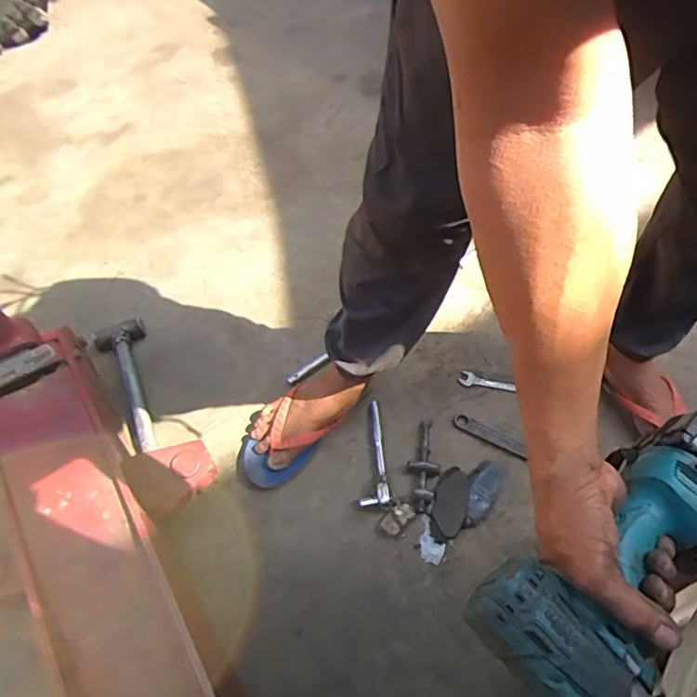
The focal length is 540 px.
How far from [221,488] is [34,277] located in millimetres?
593

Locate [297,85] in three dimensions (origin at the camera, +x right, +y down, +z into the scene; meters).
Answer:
(-0.131, -0.681, 1.394)

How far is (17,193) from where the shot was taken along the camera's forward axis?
116.4 cm

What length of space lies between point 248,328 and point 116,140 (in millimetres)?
651

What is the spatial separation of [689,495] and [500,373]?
577 millimetres

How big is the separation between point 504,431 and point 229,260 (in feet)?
2.062

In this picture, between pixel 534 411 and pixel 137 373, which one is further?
pixel 137 373

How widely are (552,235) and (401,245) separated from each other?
0.308 m

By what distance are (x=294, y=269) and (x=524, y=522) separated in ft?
2.092

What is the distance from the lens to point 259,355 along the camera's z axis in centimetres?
98.3

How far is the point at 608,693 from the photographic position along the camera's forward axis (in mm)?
312

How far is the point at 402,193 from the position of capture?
0.545m

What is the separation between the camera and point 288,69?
142.1cm

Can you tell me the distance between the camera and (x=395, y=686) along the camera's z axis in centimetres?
71.4

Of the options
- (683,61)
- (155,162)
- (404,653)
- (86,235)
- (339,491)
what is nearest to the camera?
(683,61)

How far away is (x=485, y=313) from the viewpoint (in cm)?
102.8

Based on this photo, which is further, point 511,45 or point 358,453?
point 358,453

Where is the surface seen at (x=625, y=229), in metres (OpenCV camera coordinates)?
(0.157, -0.067, 0.303)

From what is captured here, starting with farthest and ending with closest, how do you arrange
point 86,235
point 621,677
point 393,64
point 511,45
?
1. point 86,235
2. point 393,64
3. point 621,677
4. point 511,45

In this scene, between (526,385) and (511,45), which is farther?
(526,385)

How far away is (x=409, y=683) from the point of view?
0.716 meters

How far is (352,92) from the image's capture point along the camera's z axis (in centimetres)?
137.1

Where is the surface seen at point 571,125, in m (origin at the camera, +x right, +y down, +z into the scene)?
(0.114, -0.114, 0.276)
